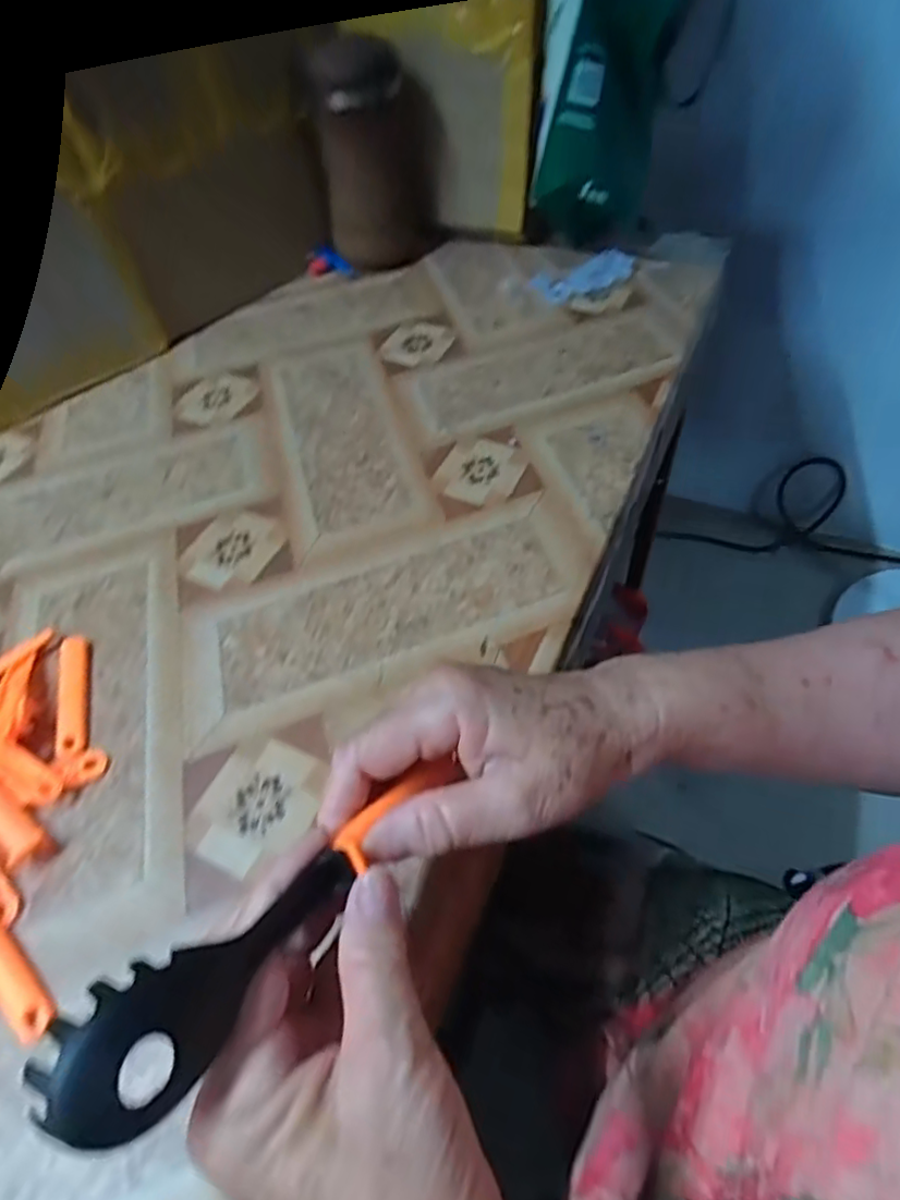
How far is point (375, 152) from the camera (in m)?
0.582
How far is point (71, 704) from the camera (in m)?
0.354
